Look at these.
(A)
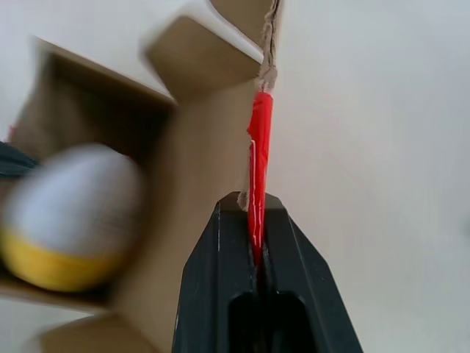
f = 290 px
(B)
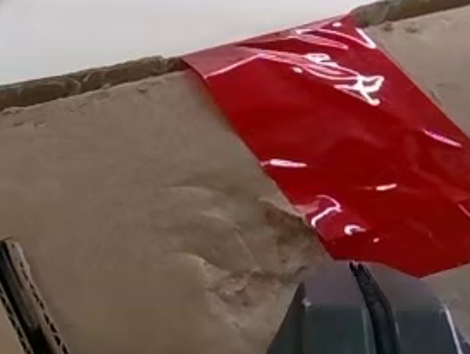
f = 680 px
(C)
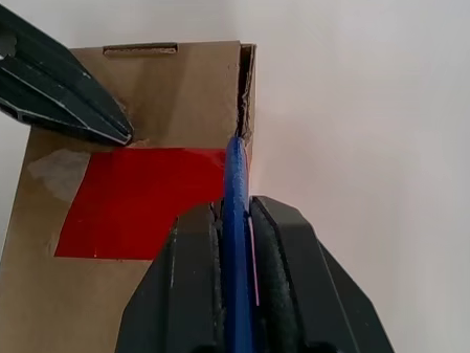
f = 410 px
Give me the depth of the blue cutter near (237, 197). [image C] 0.093 m
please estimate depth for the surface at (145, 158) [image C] 0.156 m
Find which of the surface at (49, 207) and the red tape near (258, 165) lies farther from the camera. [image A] the surface at (49, 207)
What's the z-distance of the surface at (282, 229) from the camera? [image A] 0.066 m
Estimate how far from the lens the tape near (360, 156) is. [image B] 0.132 m
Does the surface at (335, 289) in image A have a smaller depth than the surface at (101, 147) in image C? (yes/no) yes
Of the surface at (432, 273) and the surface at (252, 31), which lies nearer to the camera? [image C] the surface at (432, 273)
